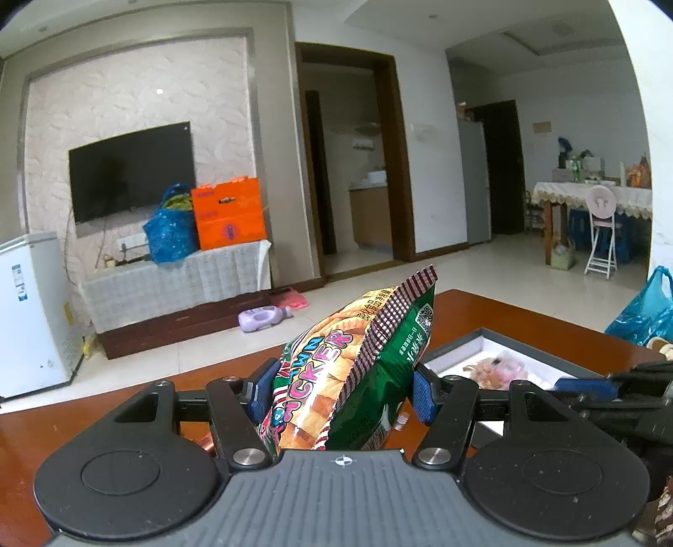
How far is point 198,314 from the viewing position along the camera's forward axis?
1.918 m

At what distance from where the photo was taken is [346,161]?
4.102 m

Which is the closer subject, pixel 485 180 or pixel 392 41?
pixel 392 41

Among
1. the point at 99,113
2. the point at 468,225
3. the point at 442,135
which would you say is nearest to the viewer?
the point at 99,113

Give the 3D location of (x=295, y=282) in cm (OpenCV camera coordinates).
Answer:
(-38.9, -2.5, 265.3)

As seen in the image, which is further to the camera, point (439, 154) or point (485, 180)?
point (485, 180)

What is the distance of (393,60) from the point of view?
2.633 meters

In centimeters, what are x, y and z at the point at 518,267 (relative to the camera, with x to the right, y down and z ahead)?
(167.7, -17.2, 265.1)

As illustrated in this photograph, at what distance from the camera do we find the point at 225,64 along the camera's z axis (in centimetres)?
197.3

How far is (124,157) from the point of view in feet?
5.780

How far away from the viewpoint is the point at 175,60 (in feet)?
5.798

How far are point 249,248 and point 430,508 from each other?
2034mm

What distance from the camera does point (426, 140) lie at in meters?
3.041

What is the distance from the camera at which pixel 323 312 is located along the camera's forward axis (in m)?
2.180

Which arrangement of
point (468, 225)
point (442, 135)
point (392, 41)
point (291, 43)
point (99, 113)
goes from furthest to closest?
point (468, 225), point (442, 135), point (392, 41), point (291, 43), point (99, 113)

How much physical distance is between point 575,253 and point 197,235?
3.729m

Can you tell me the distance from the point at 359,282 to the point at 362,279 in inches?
3.21

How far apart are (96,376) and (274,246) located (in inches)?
66.23

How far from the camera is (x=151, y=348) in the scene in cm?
180.3

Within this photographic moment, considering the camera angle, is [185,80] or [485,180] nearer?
[185,80]

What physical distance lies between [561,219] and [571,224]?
0.541 metres

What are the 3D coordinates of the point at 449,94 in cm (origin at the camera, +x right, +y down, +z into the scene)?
(127.1, -226.5, 306.9)

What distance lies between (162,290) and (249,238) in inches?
26.14
